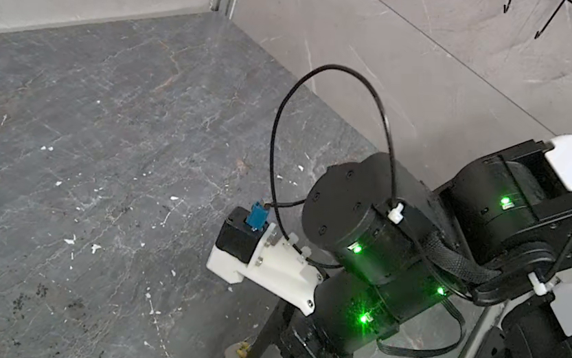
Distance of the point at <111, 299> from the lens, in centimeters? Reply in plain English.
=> The camera sees the point at <111, 299> at a depth of 44.7 centimeters.
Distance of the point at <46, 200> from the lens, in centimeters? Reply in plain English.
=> The camera sees the point at <46, 200> at a depth of 49.9 centimeters.
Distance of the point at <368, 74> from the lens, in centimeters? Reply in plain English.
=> The camera sees the point at <368, 74> at a depth of 85.5 centimeters.
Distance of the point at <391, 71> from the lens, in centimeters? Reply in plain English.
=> The camera sees the point at <391, 71> at a depth of 82.7 centimeters.
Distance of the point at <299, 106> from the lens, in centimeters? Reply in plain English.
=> The camera sees the point at <299, 106> at a depth of 81.3 centimeters.
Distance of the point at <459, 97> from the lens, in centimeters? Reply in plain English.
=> The camera sees the point at <459, 97> at a depth of 75.9 centimeters.
